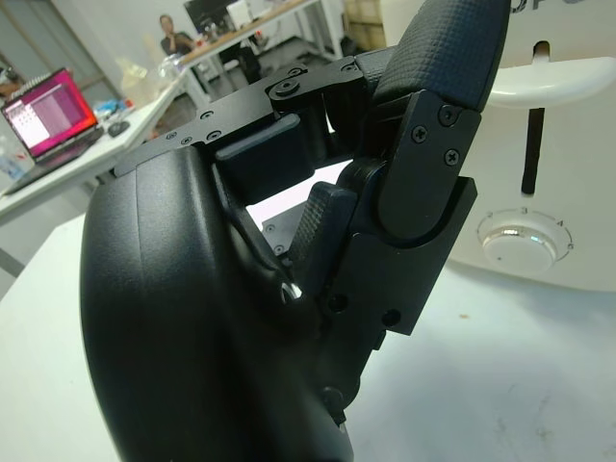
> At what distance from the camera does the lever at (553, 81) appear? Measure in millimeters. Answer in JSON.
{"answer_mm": 78}
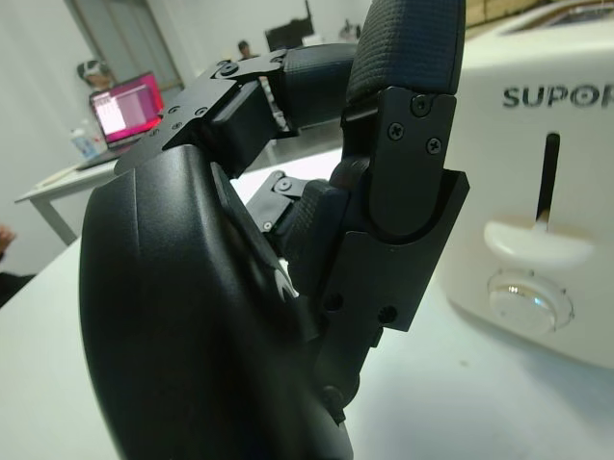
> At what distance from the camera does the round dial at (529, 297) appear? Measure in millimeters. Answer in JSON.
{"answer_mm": 136}
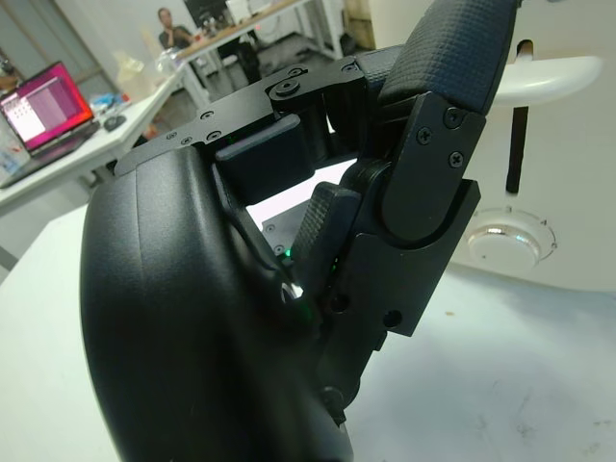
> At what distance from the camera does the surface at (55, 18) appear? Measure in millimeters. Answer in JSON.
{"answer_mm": 2530}
